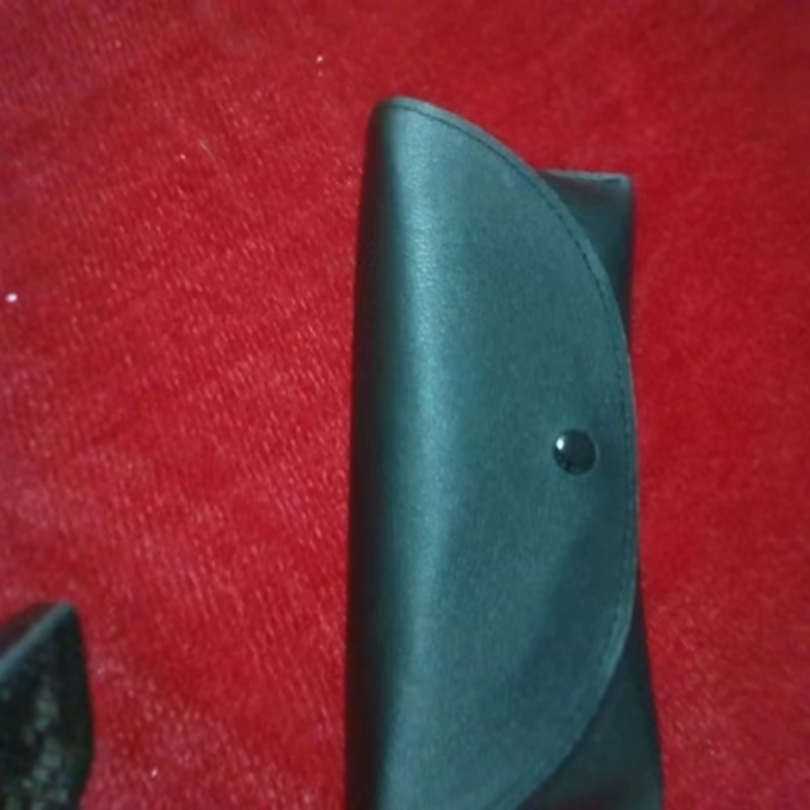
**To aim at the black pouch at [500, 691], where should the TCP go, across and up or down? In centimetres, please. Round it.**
1 cm to the right, 6 cm down.

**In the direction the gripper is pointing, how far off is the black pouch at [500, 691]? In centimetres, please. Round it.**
7 cm.

